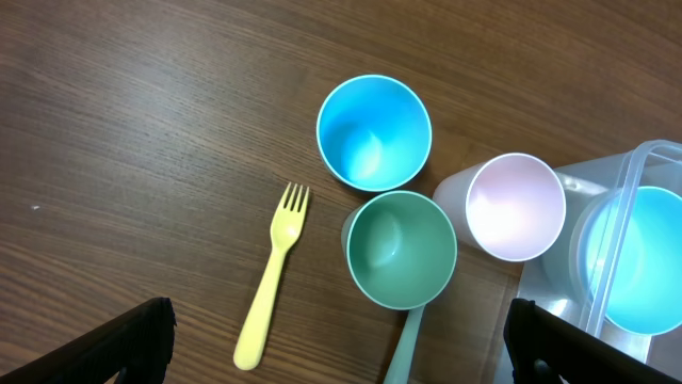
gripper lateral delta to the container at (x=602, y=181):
Right 20 cm
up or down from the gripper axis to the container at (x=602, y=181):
Down
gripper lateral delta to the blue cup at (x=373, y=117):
Right 3 cm
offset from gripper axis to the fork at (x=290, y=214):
Left 4 cm, down 8 cm
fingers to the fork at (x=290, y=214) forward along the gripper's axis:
19 cm
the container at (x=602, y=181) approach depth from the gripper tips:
17 cm
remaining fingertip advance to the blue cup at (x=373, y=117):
21 cm
